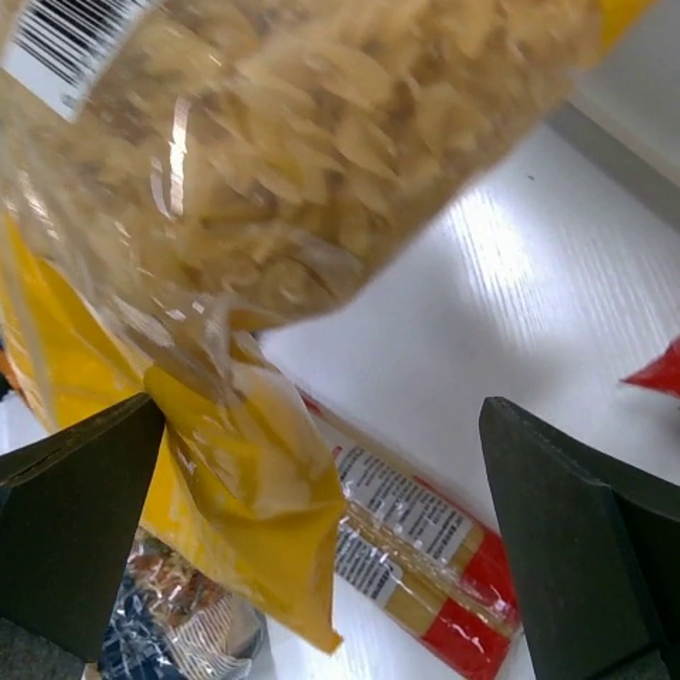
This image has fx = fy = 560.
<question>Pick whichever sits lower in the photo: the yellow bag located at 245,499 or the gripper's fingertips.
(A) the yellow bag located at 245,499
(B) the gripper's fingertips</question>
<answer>(A) the yellow bag located at 245,499</answer>
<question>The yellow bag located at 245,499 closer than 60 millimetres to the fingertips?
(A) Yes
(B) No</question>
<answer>(A) Yes</answer>
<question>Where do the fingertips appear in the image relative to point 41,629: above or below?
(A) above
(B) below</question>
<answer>(A) above</answer>
